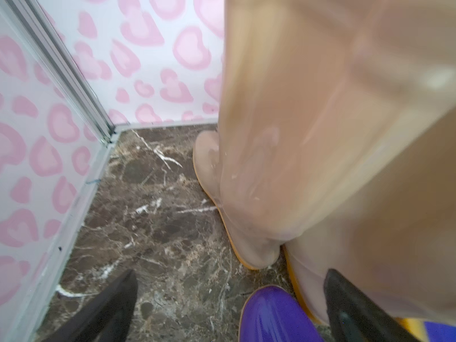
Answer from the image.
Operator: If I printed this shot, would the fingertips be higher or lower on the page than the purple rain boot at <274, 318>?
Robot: Higher.
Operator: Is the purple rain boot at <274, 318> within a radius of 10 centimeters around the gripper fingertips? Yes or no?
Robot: No.
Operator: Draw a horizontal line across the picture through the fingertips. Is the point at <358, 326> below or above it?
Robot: Below.
